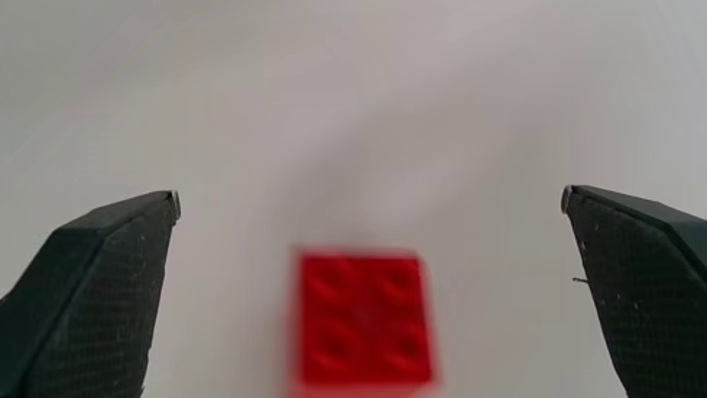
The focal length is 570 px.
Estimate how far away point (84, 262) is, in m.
0.068
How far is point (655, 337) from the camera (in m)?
0.075
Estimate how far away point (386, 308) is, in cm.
13.2
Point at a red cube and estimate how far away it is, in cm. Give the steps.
Pixel: (360, 329)
Opposite edges: (289, 332), (433, 337)
Apparent size = √((433 - 289)² + (337 - 332)²) = 144 px
True size ≈ 3.3 cm
Depth = focal length × true size / apparent size = 570 × 3.3 / 144 = 13.1 cm
